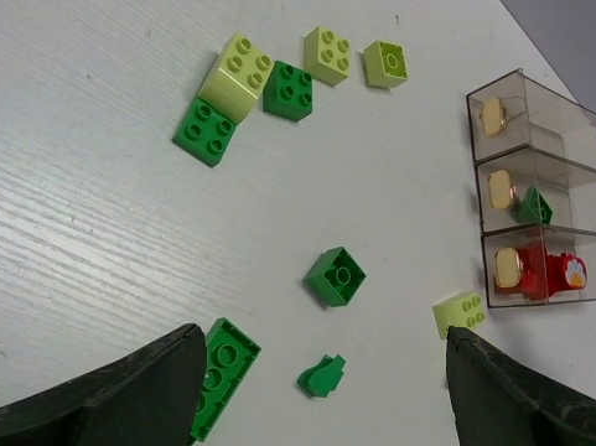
Q1. So if the dark green plastic brick @ (203,134) were to go to where the long dark green lego @ (233,352) is, what's that move in the camera's left/right, up/down and forward/back? Measure in inches.
A1. 1.0 inches right / 5.4 inches down / 0.9 inches back

Q2. Hey, can you tell me if the dark green plastic brick @ (203,134) is narrower than 0.8 inches?
A2. no

